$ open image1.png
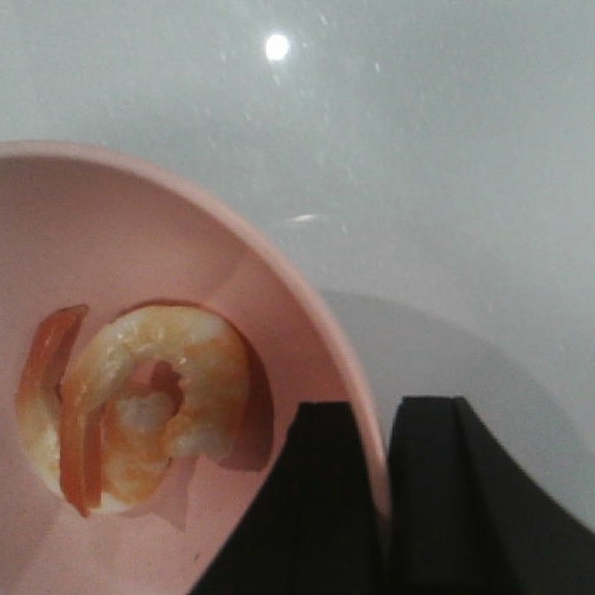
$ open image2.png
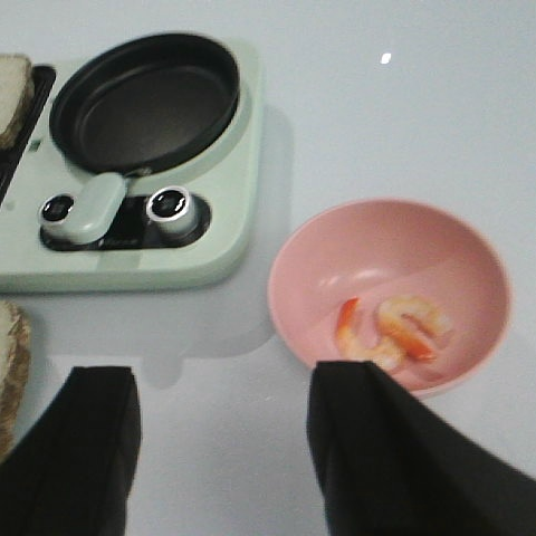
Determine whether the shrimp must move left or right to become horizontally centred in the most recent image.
Left.

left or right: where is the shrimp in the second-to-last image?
Left.

